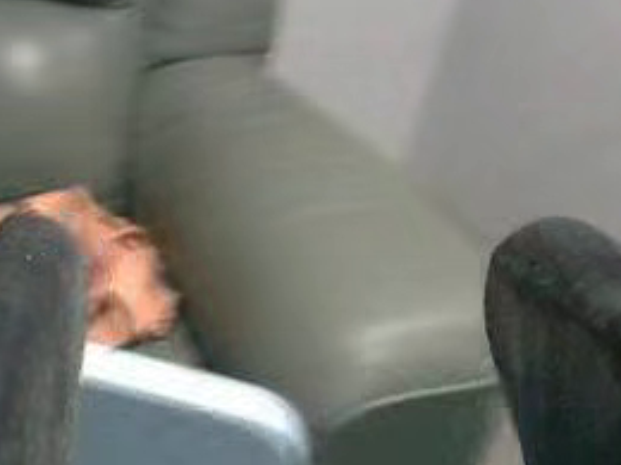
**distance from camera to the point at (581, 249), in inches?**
4 inches

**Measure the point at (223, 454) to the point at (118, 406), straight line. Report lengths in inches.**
2 inches

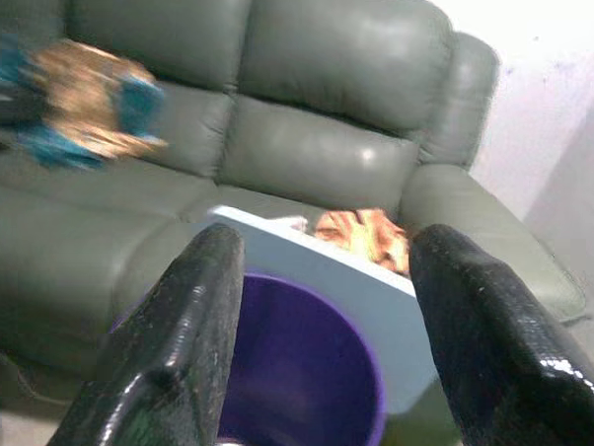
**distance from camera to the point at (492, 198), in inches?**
36 inches

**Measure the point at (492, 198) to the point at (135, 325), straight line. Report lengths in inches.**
39 inches

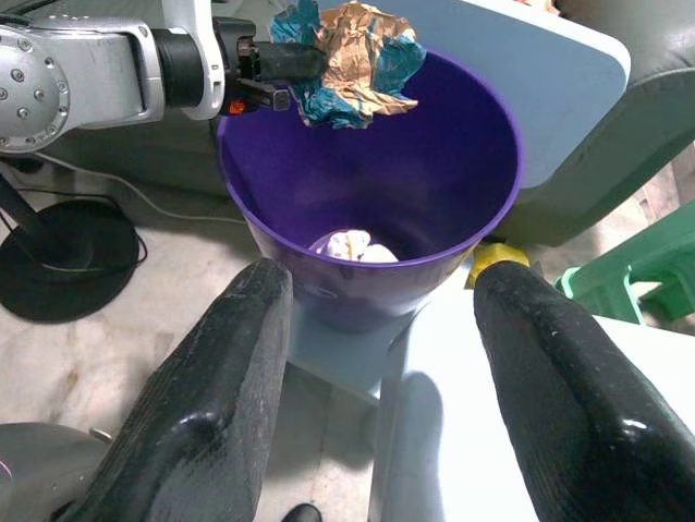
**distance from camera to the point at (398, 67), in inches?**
14 inches

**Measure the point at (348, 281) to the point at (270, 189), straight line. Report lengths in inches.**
8 inches

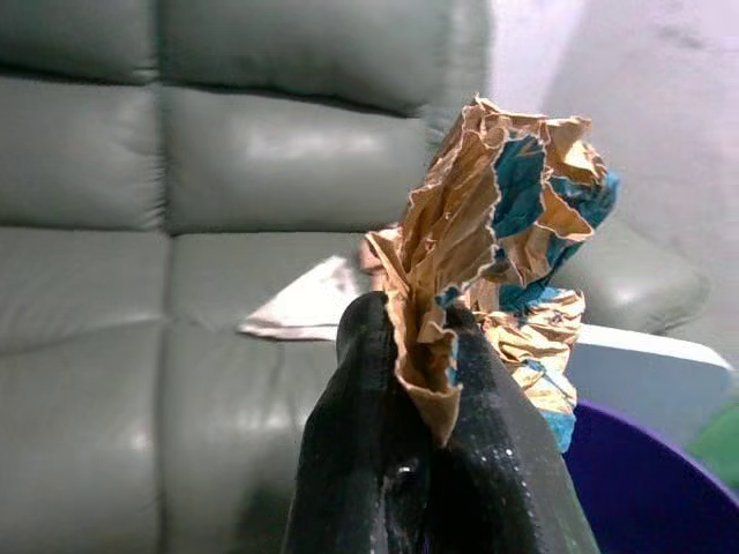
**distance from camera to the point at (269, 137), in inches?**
34 inches

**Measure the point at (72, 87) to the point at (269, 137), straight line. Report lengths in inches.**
14 inches

